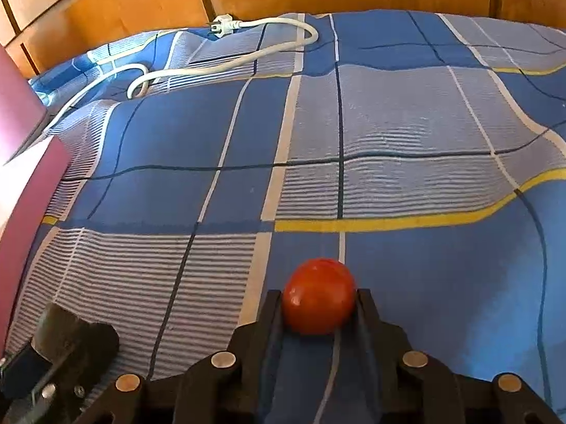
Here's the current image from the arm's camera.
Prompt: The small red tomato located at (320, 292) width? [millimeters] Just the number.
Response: 25

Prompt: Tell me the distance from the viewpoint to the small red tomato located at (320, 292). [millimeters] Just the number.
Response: 106

